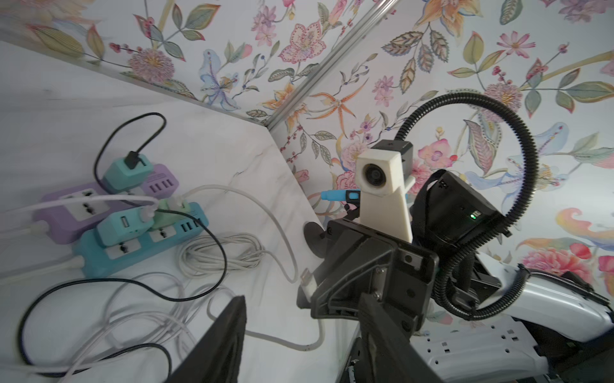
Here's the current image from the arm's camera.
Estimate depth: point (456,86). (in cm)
Roughly 63.9 cm.
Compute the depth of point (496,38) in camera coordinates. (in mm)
The camera is 594 mm from point (496,38).
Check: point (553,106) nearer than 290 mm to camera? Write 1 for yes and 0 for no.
0
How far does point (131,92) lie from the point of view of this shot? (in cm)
Roughly 43.8 cm from the viewpoint.
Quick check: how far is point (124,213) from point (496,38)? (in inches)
Straight line: 36.0 in.
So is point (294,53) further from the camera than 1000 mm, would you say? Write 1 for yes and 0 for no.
0
